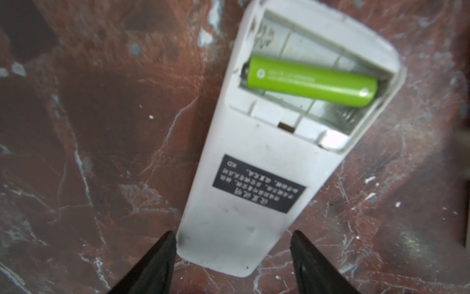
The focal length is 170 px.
The overall length of the battery works out to 0.04 m.
The battery is at a depth of 0.05 m.
